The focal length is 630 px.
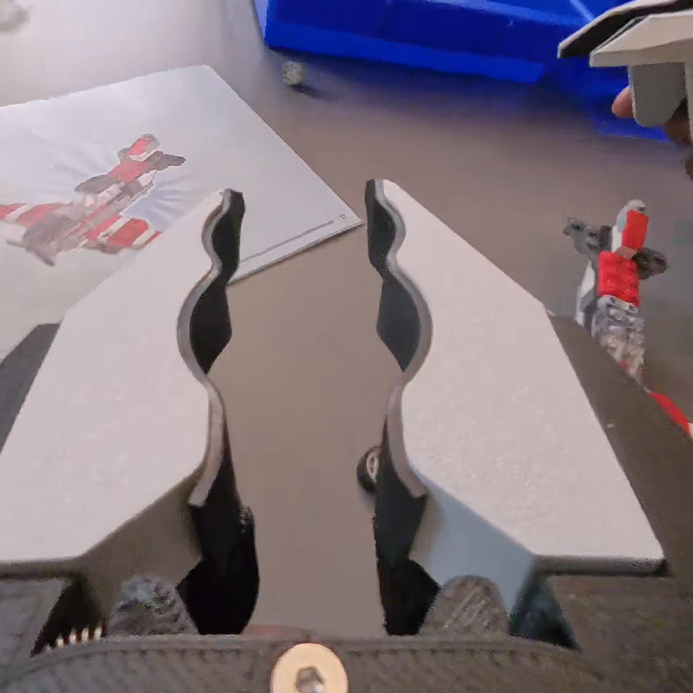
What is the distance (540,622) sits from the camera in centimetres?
6.8

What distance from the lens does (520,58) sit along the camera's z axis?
0.366 meters

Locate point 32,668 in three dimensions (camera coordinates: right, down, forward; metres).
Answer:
(-0.026, 0.025, 0.054)

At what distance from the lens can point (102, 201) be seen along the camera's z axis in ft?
0.796

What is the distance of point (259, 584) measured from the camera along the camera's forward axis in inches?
7.41

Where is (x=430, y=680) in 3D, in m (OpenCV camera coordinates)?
(0.006, 0.026, 0.056)

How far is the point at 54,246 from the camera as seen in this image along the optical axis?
22.4cm

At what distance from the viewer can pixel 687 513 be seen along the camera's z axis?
0.240 feet

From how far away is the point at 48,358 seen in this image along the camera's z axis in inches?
3.39

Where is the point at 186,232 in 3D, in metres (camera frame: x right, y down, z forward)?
(-0.030, -0.022, 0.112)

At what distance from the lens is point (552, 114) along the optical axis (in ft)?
1.277

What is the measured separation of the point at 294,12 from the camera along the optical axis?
0.308 m
